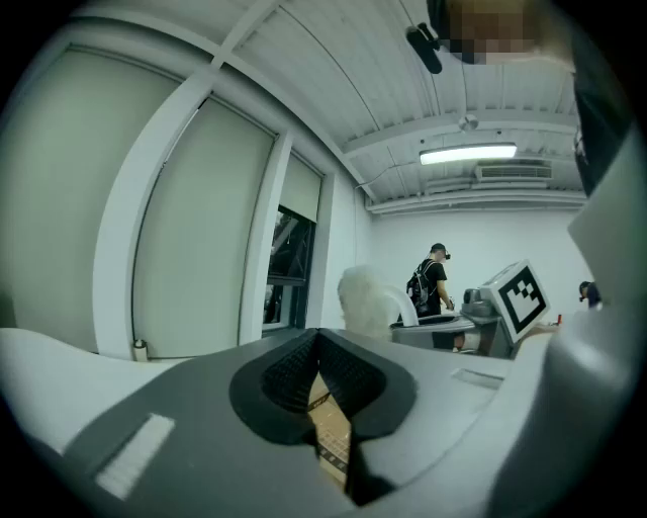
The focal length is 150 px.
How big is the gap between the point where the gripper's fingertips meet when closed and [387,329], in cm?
10.4

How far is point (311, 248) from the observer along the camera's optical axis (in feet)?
6.345

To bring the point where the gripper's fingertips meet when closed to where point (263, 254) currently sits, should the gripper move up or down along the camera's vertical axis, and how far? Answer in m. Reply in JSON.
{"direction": "up", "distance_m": 0.077}

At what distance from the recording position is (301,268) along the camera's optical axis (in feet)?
6.334

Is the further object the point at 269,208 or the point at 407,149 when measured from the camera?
the point at 407,149

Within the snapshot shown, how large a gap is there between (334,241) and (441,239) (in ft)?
6.967

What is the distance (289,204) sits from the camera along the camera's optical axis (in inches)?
62.72

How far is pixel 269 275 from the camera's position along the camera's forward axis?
1.495m

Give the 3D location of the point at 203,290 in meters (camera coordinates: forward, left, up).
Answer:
(0.918, 0.847, -0.239)

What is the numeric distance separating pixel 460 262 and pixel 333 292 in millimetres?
2360

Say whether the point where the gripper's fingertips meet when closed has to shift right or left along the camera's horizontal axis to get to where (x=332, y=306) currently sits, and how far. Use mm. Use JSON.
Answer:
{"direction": "right", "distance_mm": 116}

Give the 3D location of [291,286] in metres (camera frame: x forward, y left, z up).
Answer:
(1.958, 0.400, -0.385)

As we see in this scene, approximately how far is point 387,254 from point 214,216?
285.9cm

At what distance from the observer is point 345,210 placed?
7.021 ft

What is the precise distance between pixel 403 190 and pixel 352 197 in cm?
118.6

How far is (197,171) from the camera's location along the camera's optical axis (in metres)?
0.845

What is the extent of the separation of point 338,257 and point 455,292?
2223 mm

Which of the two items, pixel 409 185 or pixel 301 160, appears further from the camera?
pixel 409 185

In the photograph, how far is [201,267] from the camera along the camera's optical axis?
914 mm

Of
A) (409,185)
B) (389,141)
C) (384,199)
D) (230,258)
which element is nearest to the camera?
(230,258)

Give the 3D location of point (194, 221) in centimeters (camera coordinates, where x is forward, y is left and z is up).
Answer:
(86.9, 89.1, 25.6)

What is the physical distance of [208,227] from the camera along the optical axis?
0.952 metres

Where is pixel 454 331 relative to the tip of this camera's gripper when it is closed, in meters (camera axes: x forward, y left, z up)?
(0.007, -0.126, -0.022)

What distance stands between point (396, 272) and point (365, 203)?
1460 millimetres

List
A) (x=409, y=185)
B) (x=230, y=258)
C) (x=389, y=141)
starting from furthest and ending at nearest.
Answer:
(x=409, y=185)
(x=389, y=141)
(x=230, y=258)

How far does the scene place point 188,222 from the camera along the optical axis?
0.836 meters

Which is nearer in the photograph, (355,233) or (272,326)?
(272,326)
